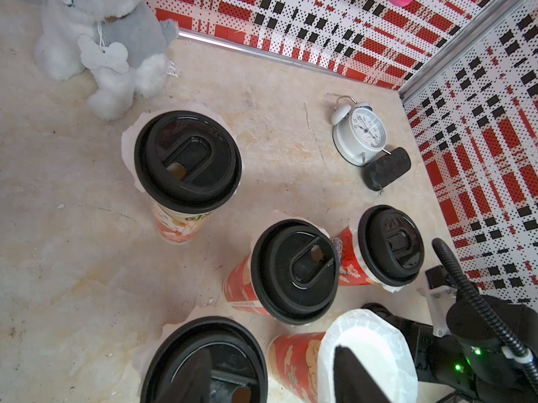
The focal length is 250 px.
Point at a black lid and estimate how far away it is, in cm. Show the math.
Position in the image: (186, 155)
Edges: (188, 111), (188, 213)
Apparent size = 213 - 111 = 102 px
Physical size ≈ 8.2 cm
Depth = focal length * physical size / apparent size = 250 * 8.2 / 102 = 20.1 cm
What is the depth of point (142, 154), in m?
0.202
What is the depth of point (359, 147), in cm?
53.1
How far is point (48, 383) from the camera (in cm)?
26.4
